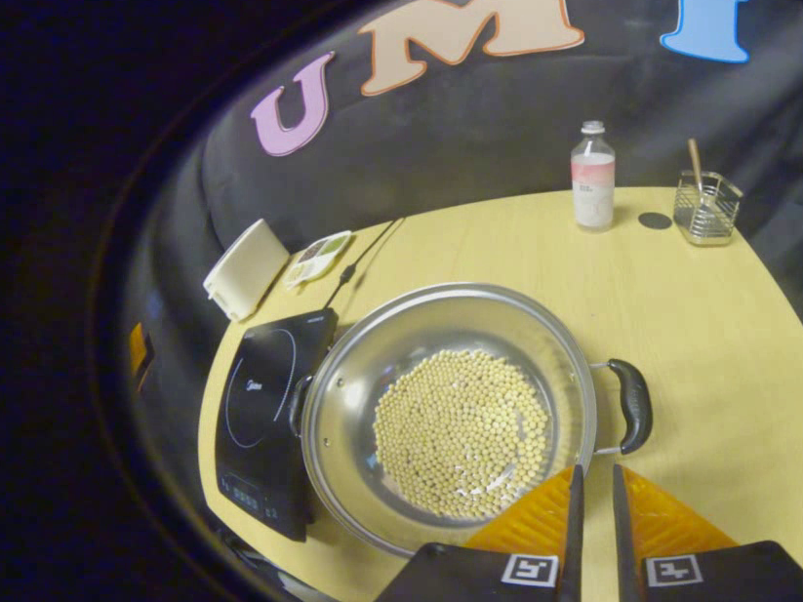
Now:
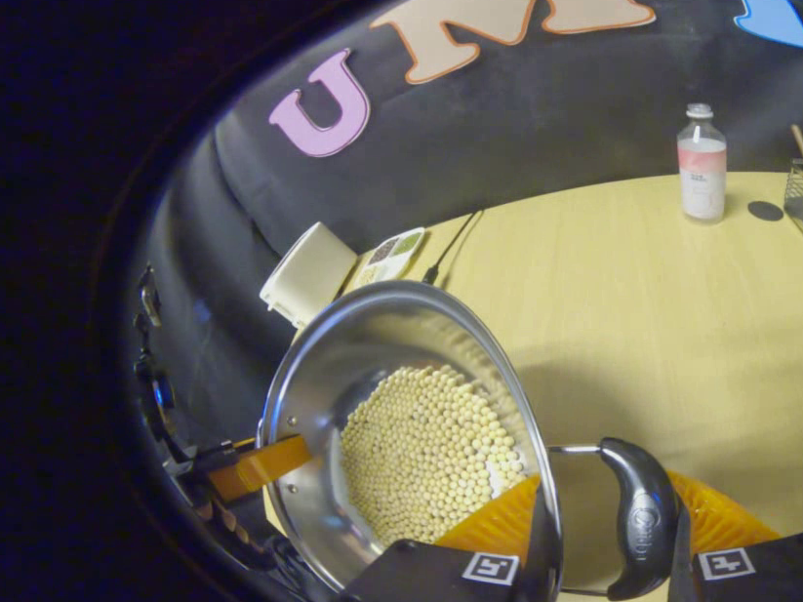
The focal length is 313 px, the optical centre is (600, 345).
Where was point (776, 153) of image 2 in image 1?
[675, 166]
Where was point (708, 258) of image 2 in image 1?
[590, 260]
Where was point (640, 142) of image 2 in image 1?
[550, 158]
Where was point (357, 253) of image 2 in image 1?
[290, 251]
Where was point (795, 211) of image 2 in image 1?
[681, 219]
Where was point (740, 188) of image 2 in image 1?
[635, 201]
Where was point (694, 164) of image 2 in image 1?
[582, 176]
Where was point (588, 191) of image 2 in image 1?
[498, 203]
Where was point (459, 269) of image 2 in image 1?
[374, 269]
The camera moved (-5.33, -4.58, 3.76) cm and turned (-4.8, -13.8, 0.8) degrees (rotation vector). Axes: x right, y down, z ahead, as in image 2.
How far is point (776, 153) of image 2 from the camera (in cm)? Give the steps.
Match in image 1: (675, 166)
Lens distortion: too large to triangulate
Estimated depth: about 41.6 cm
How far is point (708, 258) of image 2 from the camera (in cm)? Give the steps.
Match in image 1: (590, 260)
Lens distortion: too large to triangulate
Estimated depth: about 37.1 cm
